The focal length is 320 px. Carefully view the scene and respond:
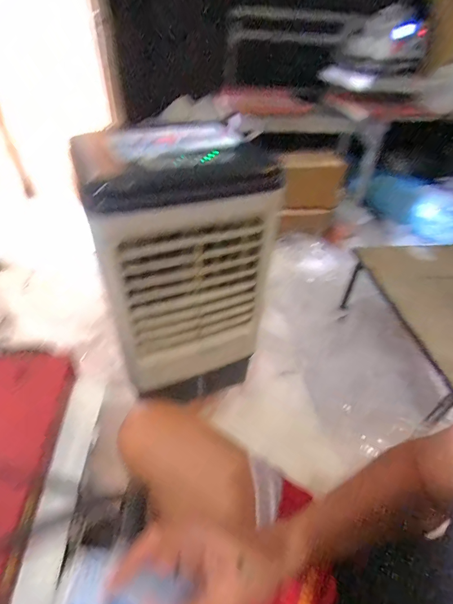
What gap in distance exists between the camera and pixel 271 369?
1.410 m

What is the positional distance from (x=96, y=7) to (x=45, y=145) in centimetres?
80.8

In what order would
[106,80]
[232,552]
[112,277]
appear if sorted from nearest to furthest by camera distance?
[232,552] < [112,277] < [106,80]

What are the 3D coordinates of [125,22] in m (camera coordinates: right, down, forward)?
(-0.429, -1.188, 1.347)

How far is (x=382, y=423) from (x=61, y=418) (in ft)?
3.684

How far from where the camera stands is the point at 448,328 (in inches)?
45.84

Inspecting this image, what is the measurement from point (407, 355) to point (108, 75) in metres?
1.890

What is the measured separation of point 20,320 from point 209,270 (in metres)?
1.277

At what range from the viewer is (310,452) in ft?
3.554

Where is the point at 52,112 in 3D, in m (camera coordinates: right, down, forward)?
(-0.991, -1.078, 1.809)

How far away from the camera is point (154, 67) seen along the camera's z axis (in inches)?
55.58

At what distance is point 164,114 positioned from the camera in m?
1.617

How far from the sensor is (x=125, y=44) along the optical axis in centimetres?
141.1

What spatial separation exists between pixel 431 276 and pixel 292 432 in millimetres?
860

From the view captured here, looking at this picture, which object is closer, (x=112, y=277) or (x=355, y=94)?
(x=112, y=277)

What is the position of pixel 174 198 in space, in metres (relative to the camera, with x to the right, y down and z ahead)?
(-0.092, -0.185, 0.564)

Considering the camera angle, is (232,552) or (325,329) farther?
(325,329)

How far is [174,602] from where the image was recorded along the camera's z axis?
24.7cm

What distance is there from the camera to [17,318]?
59.86 inches

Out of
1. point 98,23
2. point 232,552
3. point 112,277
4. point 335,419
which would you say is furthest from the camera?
point 98,23

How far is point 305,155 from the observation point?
1.945m

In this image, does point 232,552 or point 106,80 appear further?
point 106,80

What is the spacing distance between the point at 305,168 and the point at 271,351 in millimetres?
1322
